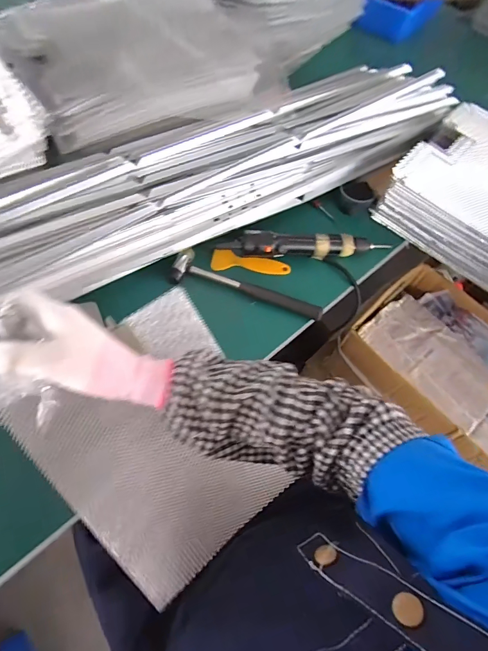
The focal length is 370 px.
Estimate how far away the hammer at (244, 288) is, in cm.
58.1
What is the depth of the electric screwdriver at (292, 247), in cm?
60.1
